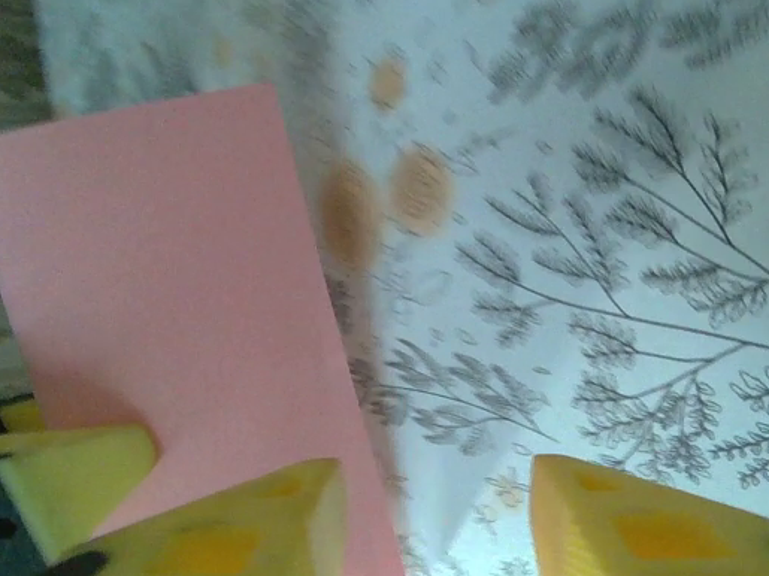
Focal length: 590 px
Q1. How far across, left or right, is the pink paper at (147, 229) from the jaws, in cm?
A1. left by 9.1 cm

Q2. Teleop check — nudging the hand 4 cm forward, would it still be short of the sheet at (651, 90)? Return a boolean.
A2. true

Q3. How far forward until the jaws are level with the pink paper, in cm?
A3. ~10.3 cm

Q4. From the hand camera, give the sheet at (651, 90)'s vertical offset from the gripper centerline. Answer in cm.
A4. up by 5.2 cm

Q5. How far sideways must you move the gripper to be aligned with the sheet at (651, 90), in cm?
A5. right by 4.7 cm

